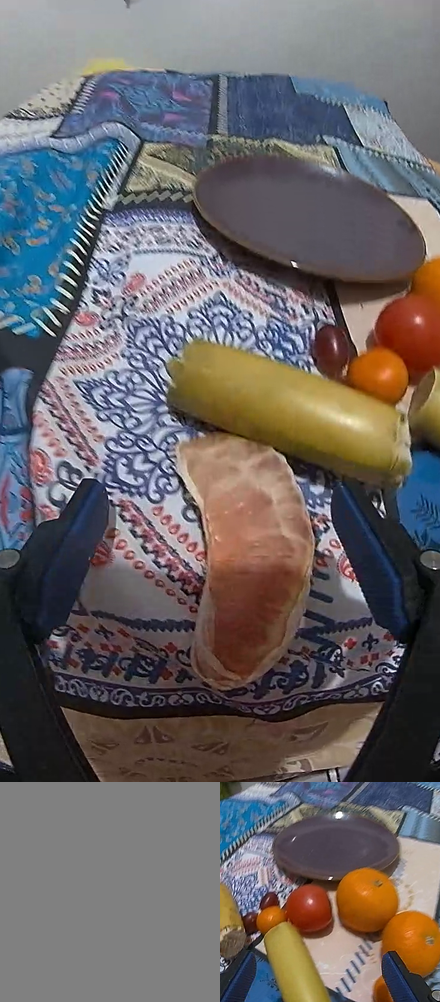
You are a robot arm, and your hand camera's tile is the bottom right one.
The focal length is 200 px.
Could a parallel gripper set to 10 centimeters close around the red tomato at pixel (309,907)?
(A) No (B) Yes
B
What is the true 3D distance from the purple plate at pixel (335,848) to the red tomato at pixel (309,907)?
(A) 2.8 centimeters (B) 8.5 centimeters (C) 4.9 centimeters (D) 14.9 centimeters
D
